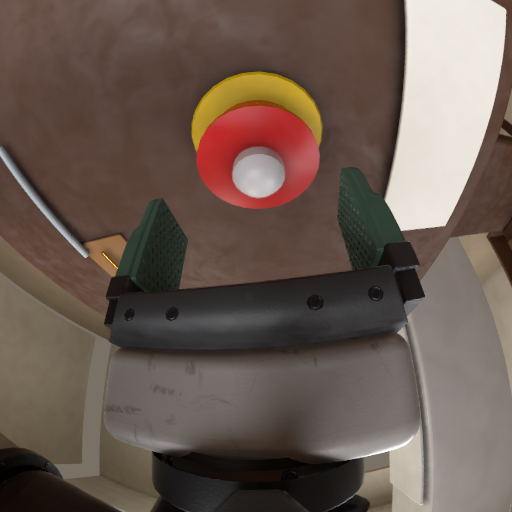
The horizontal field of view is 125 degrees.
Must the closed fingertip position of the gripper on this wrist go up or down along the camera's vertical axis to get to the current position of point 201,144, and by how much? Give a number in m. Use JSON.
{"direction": "up", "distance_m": 0.046}

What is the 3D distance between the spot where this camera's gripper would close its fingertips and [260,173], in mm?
22

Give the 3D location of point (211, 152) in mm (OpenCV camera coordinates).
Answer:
(-29, -68, 144)

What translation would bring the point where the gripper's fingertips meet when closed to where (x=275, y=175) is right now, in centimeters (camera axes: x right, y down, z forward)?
(1.3, -2.1, 0.8)

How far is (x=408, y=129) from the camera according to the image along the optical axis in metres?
0.160

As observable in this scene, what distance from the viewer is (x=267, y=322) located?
6.2 centimetres

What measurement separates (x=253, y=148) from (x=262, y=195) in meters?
0.031

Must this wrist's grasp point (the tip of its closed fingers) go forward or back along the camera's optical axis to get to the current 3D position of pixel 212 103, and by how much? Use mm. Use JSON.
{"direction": "forward", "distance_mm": 26}

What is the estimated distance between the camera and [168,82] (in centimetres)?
14.6

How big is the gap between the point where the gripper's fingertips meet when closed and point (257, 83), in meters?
0.101

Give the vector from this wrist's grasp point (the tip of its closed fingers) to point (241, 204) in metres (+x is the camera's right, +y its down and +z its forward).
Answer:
(-0.011, -0.014, 0.056)

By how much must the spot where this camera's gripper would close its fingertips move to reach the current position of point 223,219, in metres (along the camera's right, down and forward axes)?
(-0.038, -0.017, 0.152)

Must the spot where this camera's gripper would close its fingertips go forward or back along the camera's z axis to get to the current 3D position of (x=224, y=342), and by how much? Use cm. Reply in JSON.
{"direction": "back", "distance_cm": 6.8}

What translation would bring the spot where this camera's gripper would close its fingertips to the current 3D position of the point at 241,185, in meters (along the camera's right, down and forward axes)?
(-0.008, -0.016, 0.013)

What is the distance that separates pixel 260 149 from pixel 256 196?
3.0 centimetres

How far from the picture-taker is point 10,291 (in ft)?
6.852

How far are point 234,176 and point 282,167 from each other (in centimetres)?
3.1

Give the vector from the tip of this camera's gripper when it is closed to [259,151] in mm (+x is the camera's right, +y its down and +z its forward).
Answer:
(3, -36, 5)

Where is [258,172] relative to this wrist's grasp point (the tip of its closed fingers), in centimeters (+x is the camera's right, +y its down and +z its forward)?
(0.2, -2.2, 0.4)

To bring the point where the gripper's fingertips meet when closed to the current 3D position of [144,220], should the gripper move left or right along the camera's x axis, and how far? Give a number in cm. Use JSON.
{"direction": "left", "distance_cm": 5.6}
